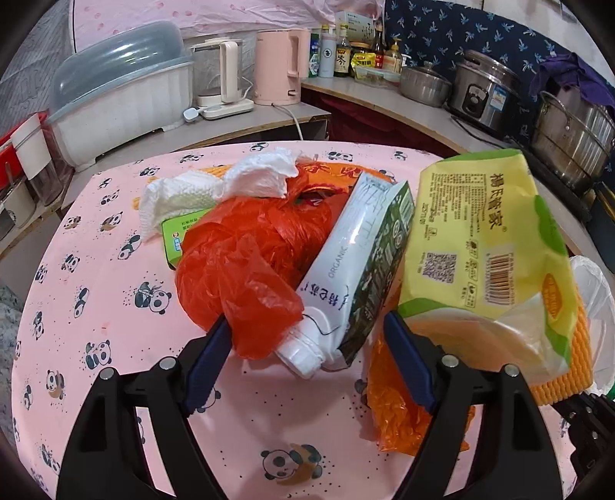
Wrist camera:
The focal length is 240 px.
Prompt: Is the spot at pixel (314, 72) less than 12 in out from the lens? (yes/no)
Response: No.

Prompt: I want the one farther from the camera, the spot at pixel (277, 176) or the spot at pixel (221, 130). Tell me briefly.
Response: The spot at pixel (221, 130) is more distant.

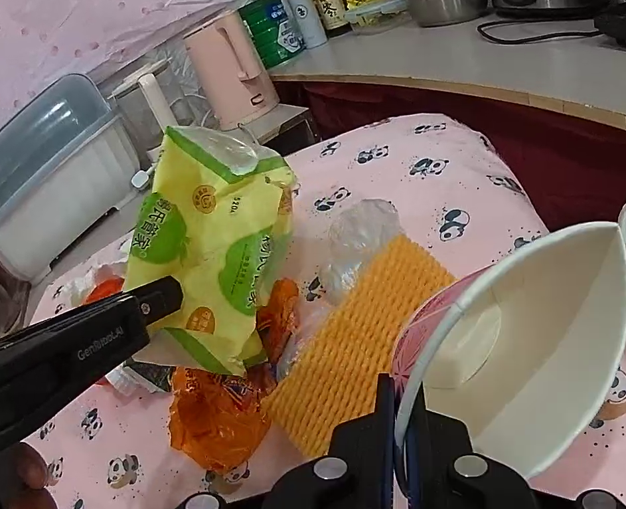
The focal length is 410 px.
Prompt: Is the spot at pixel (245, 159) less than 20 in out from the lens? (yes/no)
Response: Yes.

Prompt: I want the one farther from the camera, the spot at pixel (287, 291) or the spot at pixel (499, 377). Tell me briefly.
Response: The spot at pixel (287, 291) is more distant.

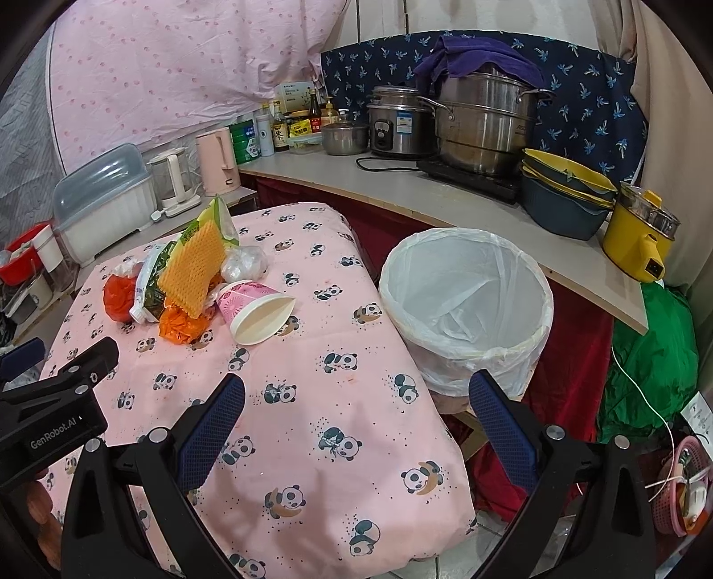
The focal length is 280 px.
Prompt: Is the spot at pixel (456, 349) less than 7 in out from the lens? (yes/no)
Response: No.

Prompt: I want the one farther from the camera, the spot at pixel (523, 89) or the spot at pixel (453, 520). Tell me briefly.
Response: The spot at pixel (523, 89) is more distant.

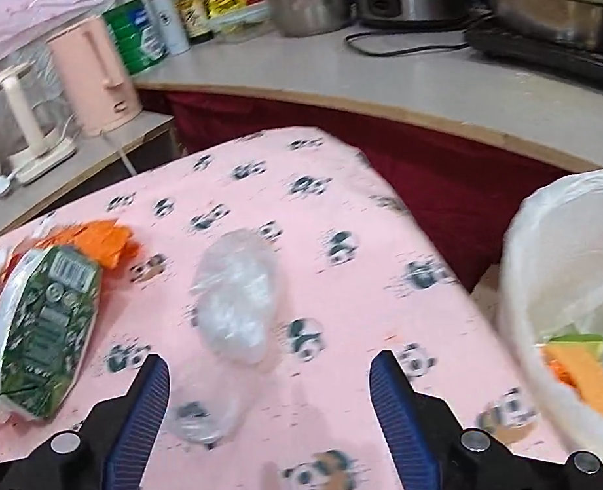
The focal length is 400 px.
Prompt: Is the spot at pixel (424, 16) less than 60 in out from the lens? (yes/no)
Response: Yes.

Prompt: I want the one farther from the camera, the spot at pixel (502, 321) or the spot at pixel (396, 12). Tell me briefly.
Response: The spot at pixel (396, 12) is more distant.

